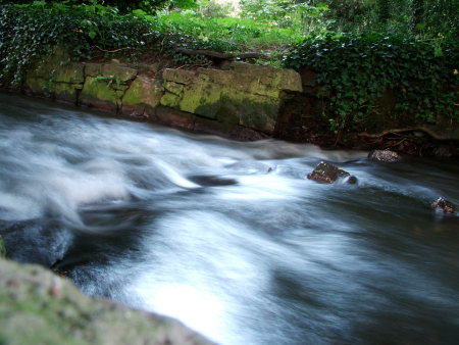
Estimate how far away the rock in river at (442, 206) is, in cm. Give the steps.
Edges: (434, 201), (456, 212)
Real span ≈ 31.9 cm
Span in pixels = √((456 - 434)² + (212 - 201)²) = 25 px
Focal length ≈ 410 px
Distance from the camera = focal length × real span / span in pixels = 410 × 31.9 / 25 = 523.2 cm
